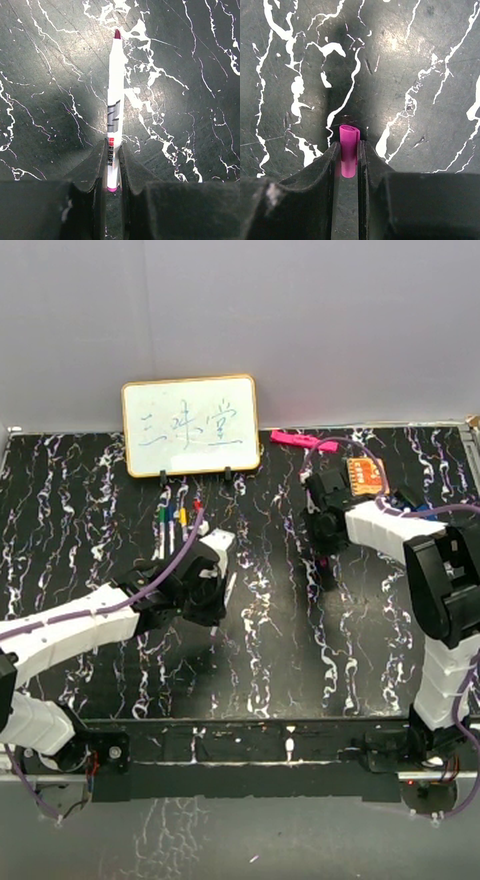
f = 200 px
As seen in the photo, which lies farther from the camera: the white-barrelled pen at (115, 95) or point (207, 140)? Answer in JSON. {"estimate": "point (207, 140)"}
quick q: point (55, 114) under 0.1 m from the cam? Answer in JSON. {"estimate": false}
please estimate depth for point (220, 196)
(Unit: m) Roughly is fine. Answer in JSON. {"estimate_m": 0.03}
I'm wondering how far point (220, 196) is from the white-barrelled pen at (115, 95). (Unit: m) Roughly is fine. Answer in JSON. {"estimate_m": 0.09}
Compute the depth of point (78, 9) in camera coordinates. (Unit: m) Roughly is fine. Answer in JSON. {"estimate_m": 0.19}
